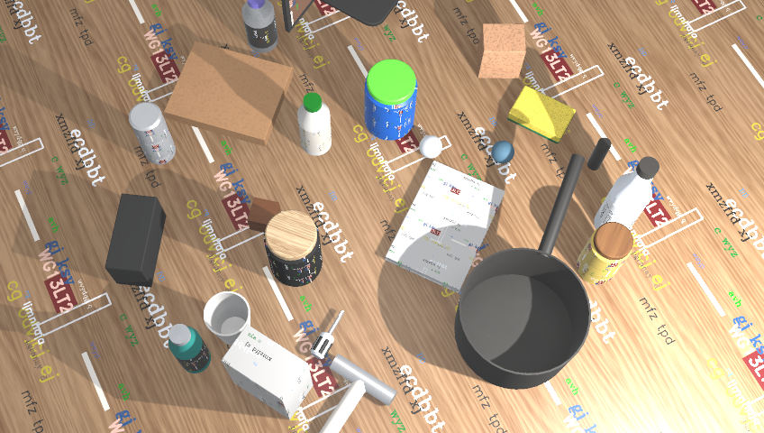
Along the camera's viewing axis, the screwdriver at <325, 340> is 1.52 m out.
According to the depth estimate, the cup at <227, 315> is 1.54 m from the camera.
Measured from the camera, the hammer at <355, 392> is 1.48 m away.
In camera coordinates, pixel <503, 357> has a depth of 1.53 m.
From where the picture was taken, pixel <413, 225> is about 1.60 m away.
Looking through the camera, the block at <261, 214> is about 1.58 m away.
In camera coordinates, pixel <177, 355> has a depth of 1.42 m.
